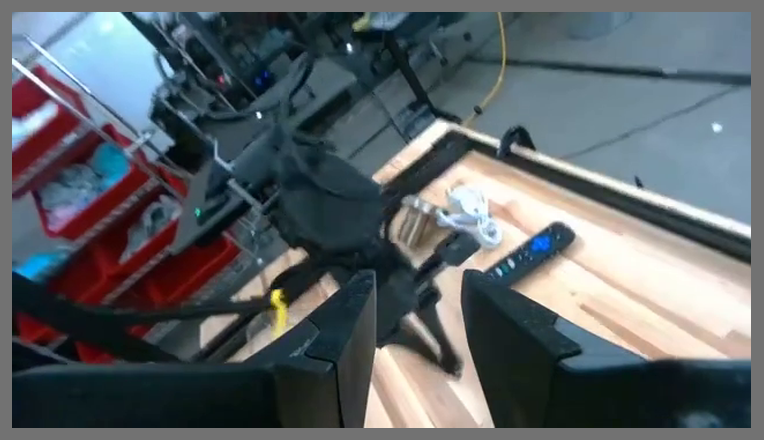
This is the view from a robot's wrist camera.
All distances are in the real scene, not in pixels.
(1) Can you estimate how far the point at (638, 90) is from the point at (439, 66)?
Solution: The distance of the point at (439, 66) from the point at (638, 90) is about 1.84 m.
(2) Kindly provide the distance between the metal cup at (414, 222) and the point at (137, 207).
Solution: As the crow flies, the metal cup at (414, 222) to the point at (137, 207) is 2.08 m.
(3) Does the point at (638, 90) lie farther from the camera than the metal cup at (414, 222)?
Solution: yep
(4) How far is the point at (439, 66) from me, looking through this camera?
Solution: Looking through the camera, the point at (439, 66) is about 3.39 m away.
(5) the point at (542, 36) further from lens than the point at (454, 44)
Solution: nope
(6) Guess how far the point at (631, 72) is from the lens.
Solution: The point at (631, 72) lies at roughly 2.02 m from the camera.
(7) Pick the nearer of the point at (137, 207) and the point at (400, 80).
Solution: Checking the point at (137, 207) against the point at (400, 80), the one with less depth is the point at (137, 207).
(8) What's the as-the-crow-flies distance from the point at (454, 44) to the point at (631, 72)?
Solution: The point at (631, 72) lies at a distance from the point at (454, 44) of about 1.72 m.
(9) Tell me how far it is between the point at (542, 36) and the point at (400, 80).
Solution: Between the point at (542, 36) and the point at (400, 80), the distance is 1.30 m.
